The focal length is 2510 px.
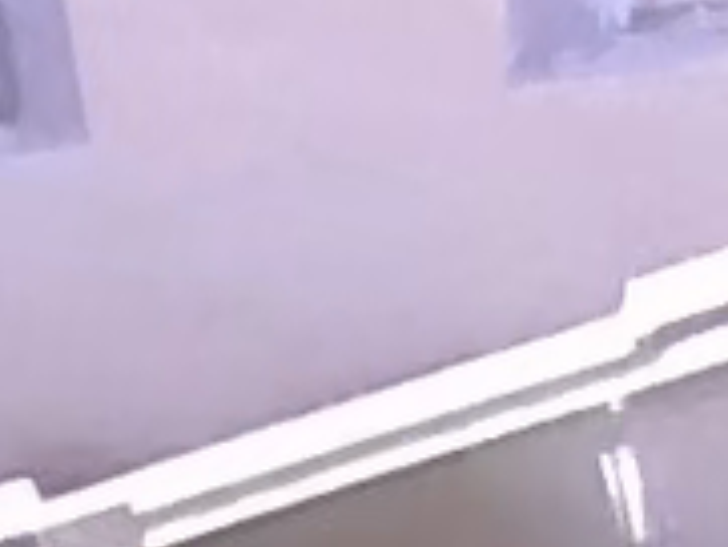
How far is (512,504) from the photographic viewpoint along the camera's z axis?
2.554ft

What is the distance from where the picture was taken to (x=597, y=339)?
0.33m

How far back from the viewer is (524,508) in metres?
0.78

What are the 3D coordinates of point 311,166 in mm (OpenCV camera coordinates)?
(-9, -18, 418)

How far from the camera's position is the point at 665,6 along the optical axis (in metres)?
0.35

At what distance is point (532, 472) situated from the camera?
77.9 cm

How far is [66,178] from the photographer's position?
0.41m

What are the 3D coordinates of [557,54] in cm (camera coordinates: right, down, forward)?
(2.7, -3.1, 35.3)

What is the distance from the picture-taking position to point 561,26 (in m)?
0.35

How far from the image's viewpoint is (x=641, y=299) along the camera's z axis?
32.9 centimetres

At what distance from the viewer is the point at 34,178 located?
0.41 metres
